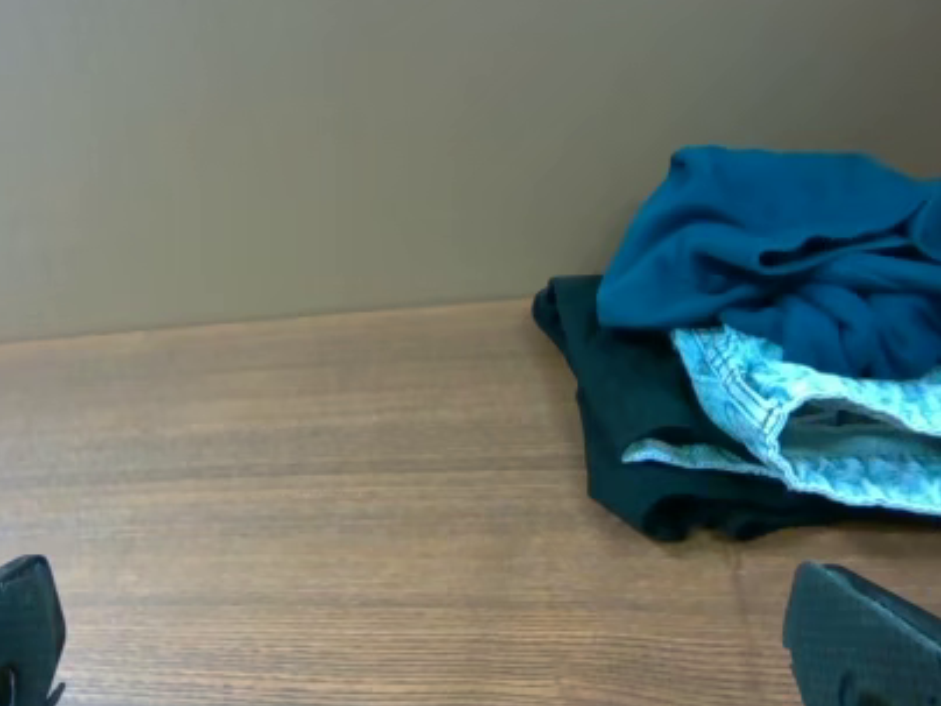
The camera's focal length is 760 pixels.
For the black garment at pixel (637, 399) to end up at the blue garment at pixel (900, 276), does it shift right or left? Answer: right
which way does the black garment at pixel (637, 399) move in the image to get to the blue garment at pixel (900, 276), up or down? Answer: up
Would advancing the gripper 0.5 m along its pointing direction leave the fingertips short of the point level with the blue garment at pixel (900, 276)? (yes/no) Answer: No.
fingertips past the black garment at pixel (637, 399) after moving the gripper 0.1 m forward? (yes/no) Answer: No.
